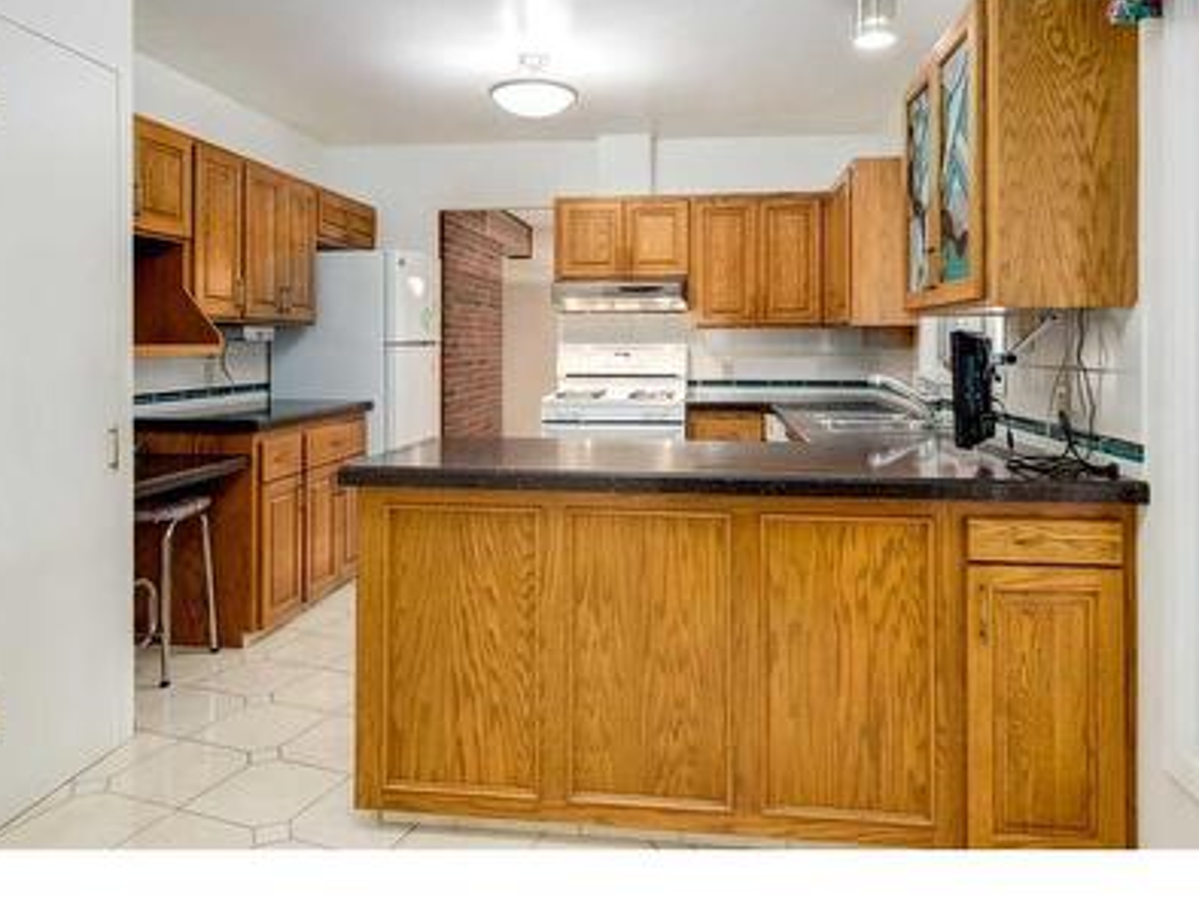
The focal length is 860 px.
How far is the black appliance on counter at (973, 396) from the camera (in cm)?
227.5
